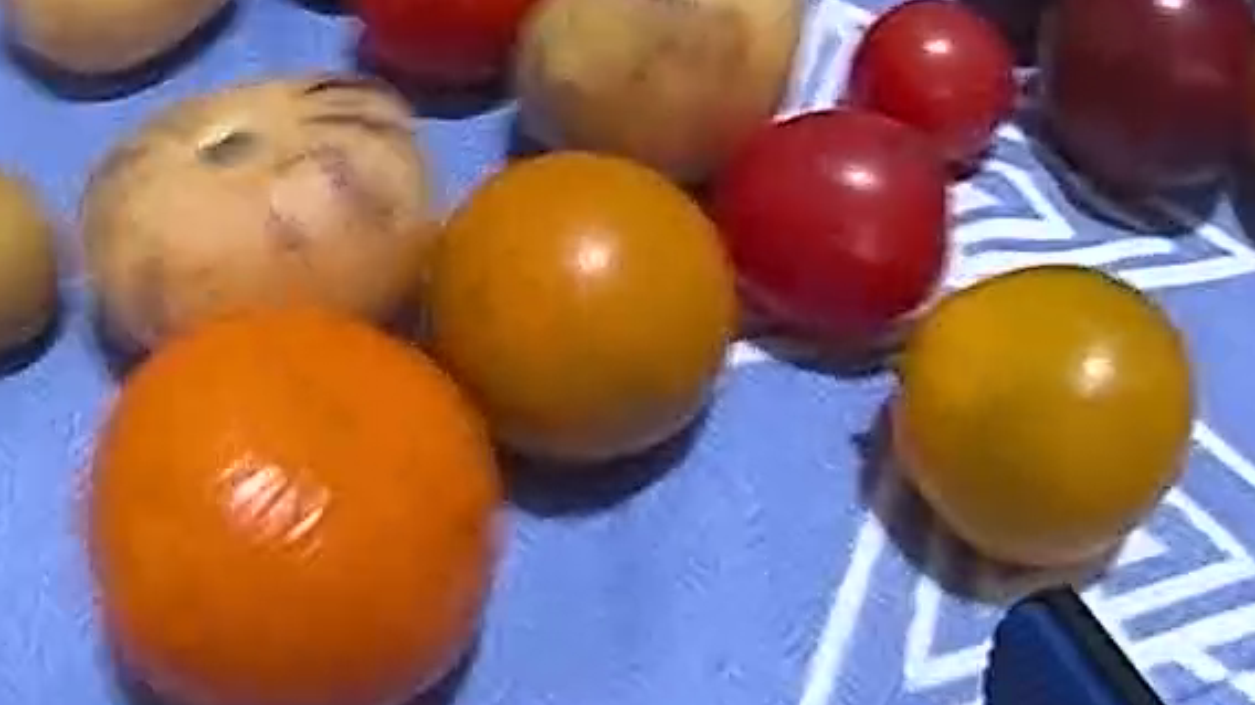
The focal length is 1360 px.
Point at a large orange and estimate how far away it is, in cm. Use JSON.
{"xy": [294, 520], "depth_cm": 12.9}
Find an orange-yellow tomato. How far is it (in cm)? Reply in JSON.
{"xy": [582, 303], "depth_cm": 15.5}
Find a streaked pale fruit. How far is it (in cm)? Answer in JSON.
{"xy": [255, 211], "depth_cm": 15.8}
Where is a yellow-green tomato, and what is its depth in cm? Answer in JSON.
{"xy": [1046, 414], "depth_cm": 14.3}
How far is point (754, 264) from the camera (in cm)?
17.8
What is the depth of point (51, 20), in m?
0.211
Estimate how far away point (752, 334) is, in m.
0.187
